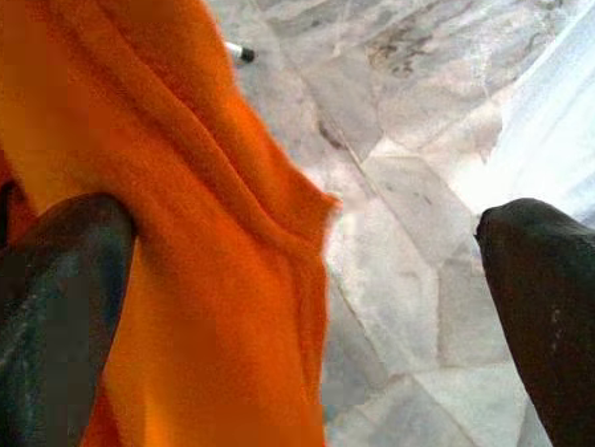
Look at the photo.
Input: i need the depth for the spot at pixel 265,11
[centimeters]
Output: 121.2
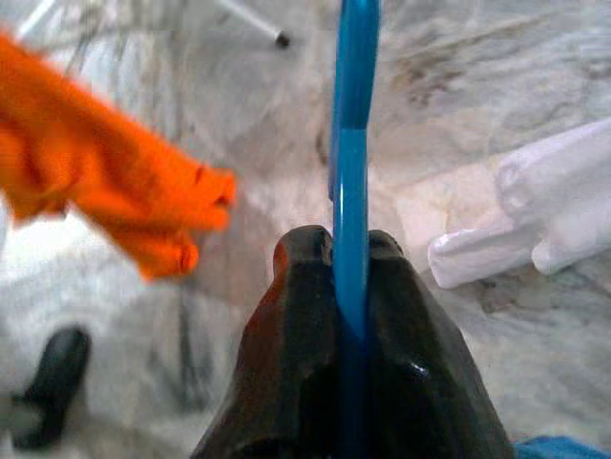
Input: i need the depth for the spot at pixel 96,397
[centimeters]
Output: 61.6
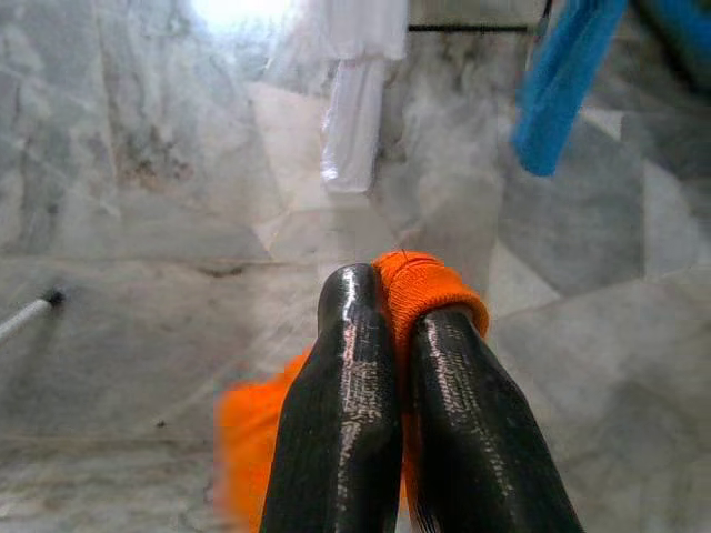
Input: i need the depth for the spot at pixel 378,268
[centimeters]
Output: 9.1
